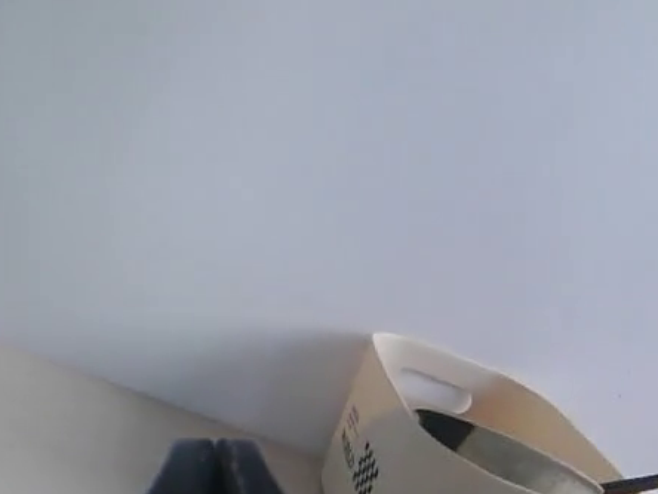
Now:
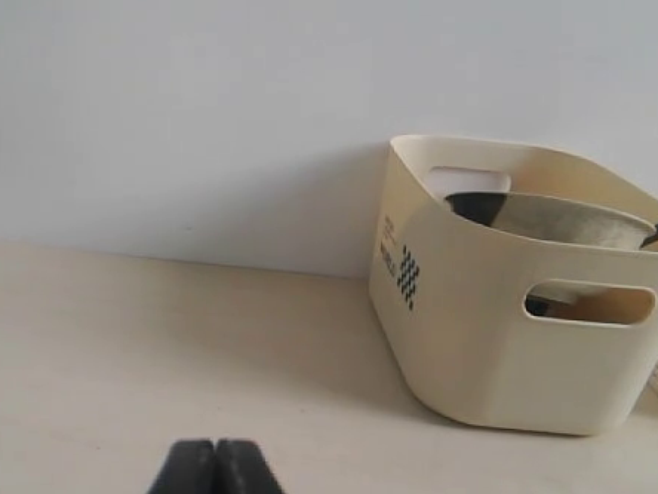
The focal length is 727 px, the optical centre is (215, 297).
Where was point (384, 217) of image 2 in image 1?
[351, 405]
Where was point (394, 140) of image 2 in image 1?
[376, 336]
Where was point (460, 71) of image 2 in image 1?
[447, 292]
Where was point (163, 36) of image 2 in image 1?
[188, 190]
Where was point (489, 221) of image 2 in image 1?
[455, 446]
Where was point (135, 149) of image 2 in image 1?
[133, 281]
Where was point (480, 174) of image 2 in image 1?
[445, 386]
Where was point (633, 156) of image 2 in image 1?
[587, 407]
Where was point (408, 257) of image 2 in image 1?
[369, 455]
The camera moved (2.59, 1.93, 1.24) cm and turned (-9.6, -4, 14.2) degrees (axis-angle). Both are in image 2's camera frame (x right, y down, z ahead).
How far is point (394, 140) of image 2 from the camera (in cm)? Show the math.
Same point in image 1: (376, 336)
Lens distortion: small
Corrected for the turn = (376, 336) rotated by (9.6, 4, -14.2) degrees = (421, 166)
Disparity in x = 421 - 394 = 27 px
Pixels from centre = 421 - 215 = 206 px
Depth = (focal length * move right - pixels from centre * move ahead) / disparity = (727 * 2.59 - 206 * 1.24) / 27 = (1882.93 - 255.44) / 27 = 1627.49 / 27 = 60.3 cm
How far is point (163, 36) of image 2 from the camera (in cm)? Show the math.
Same point in image 1: (188, 190)
Lens distortion: small
Corrected for the turn = (188, 190) rotated by (9.6, 4, -14.2) degrees = (196, 67)
Disparity in x = 196 - 163 = 33 px
Pixels from centre = 196 - 215 = -19 px
Depth = (focal length * move right - pixels from centre * move ahead) / disparity = (727 * 2.59 - (-19) * 1.24) / 33 = (1882.93 - (-23.56)) / 33 = 1906.49 / 33 = 57.8 cm
